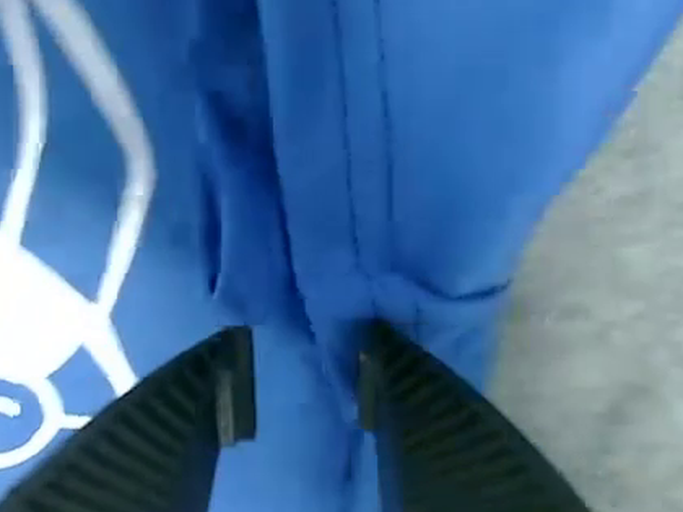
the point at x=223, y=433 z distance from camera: 0.120 metres.
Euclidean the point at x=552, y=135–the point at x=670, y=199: 0.033 metres.
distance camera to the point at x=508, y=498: 0.090 metres.
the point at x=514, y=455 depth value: 0.098 metres.
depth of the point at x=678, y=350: 0.158 metres.
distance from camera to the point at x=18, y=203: 0.131 metres.
